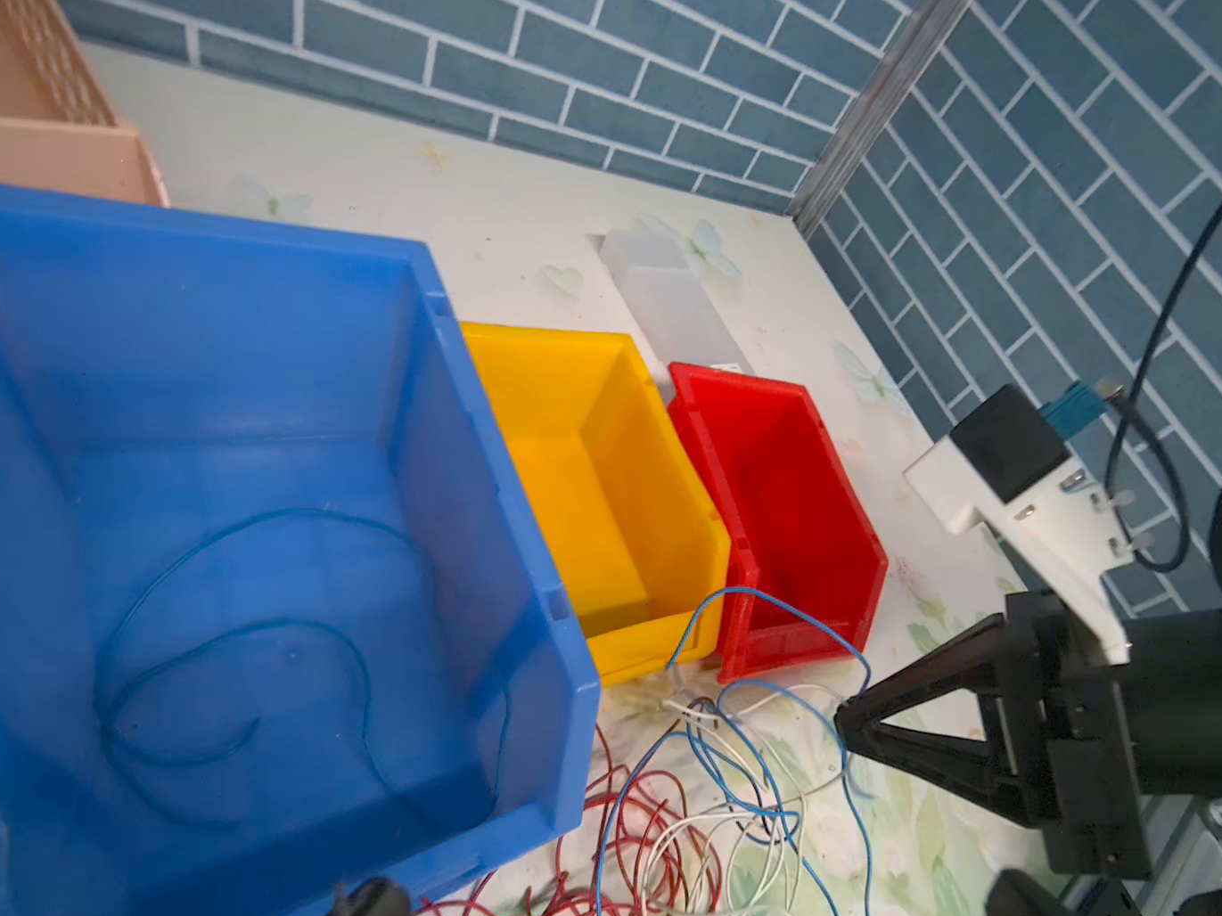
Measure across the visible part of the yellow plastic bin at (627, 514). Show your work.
True size ≈ 17.1 cm
Opposite edges: (552, 330), (678, 639)
Size in pixels = √((678 - 552)² + (639 - 330)²) = 334 px
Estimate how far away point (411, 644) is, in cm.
28.6
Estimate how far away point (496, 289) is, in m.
0.43
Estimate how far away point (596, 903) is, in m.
0.26
